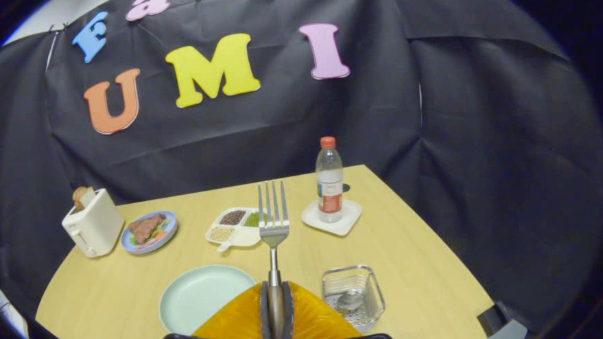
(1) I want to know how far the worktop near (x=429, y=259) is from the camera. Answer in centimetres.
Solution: 35.9 cm
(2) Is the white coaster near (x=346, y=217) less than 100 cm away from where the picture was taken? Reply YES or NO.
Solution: YES
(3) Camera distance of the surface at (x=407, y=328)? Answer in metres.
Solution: 0.217 m
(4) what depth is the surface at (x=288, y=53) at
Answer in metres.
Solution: 0.772 m
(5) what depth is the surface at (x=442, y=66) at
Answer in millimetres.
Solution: 667 mm
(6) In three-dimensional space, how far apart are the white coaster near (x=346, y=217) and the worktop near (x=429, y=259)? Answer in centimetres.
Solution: 23.6 cm
